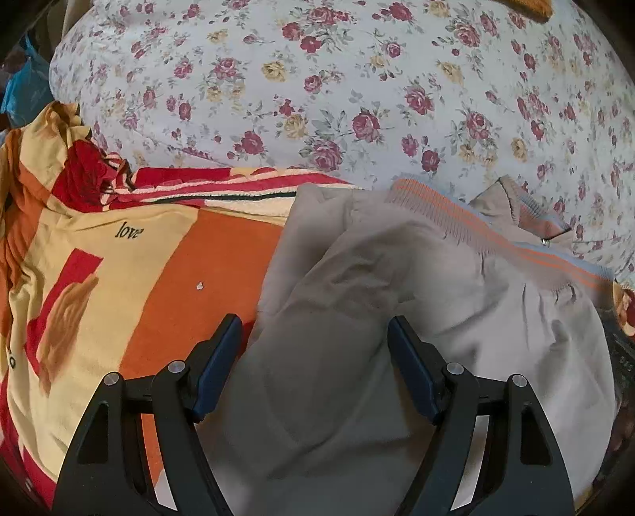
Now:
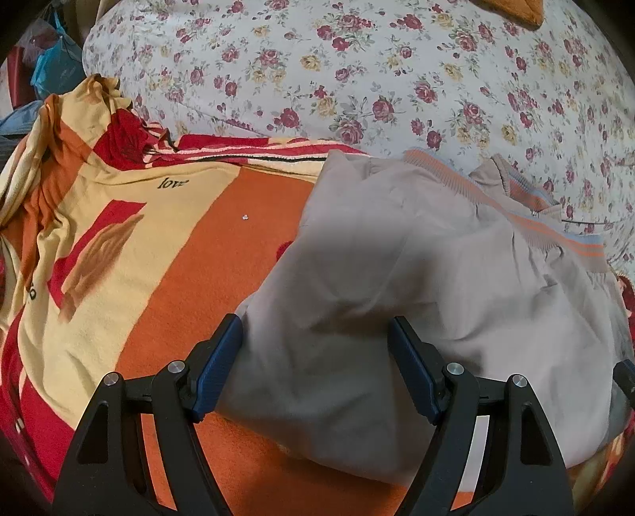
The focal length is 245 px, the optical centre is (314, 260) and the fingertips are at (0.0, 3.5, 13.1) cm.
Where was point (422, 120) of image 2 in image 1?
[416, 137]
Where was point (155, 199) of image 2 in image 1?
[111, 254]
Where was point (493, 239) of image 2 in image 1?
[501, 300]
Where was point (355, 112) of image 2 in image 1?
[331, 131]
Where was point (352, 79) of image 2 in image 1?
[326, 88]
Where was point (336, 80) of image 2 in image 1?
[306, 91]
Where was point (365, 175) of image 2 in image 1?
[344, 214]
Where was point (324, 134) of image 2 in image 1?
[294, 161]
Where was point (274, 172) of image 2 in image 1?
[237, 214]
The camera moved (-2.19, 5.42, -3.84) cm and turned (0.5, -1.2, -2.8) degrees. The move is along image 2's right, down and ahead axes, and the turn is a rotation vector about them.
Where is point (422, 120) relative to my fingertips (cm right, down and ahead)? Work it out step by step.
Same point in image 1: (416, 137)
Lens distortion: too large to triangulate
Depth by eye ≈ 22.9 cm
Right of the camera ≈ 12.5 cm
Down from the camera ≈ -16.1 cm
From the fingertips = (right, down, depth) - fingertips = (12.5, -16.1, 22.9) - (0.0, 3.5, 13.1) = (12.5, -19.6, 9.8) cm
Between the fingers? no
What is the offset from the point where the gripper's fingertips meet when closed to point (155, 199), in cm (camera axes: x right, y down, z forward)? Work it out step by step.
Same point in image 1: (111, 254)
Lens distortion: too large to triangulate
Depth by eye ≈ 22.3 cm
Right of the camera ≈ -17.6 cm
Down from the camera ≈ -6.7 cm
From the fingertips = (right, down, depth) - fingertips = (-17.6, -6.7, 22.3) - (0.0, 3.5, 13.1) = (-17.6, -10.2, 9.2) cm
Between the fingers? no
